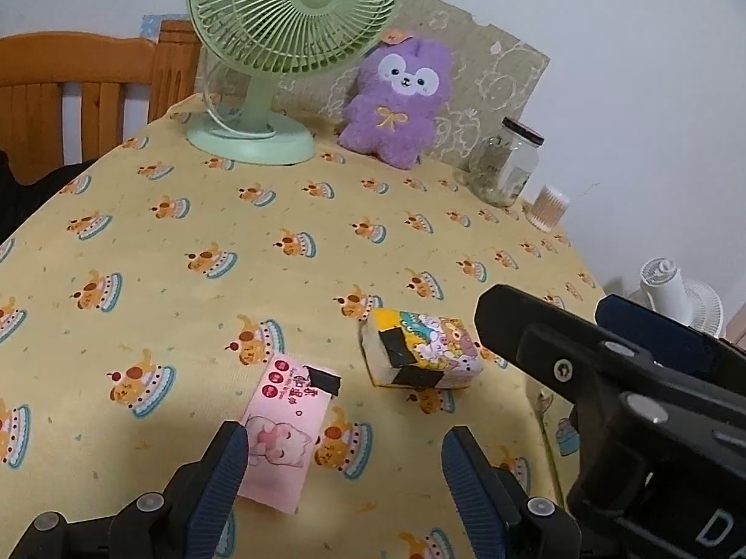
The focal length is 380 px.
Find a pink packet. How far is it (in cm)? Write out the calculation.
Location: (281, 418)
Opposite edges: (241, 419), (316, 444)
Apparent span = sqrt((316 - 241)**2 + (444 - 419)**2) = 79 px
True span ~ 4.1 cm
Distance from the camera = focal length * true span / apparent span = 380 * 4.1 / 79 = 19.7 cm
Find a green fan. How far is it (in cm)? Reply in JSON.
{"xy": [271, 19], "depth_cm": 24.5}
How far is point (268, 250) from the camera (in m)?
0.296
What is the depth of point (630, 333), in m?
0.126
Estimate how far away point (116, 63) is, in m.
0.447
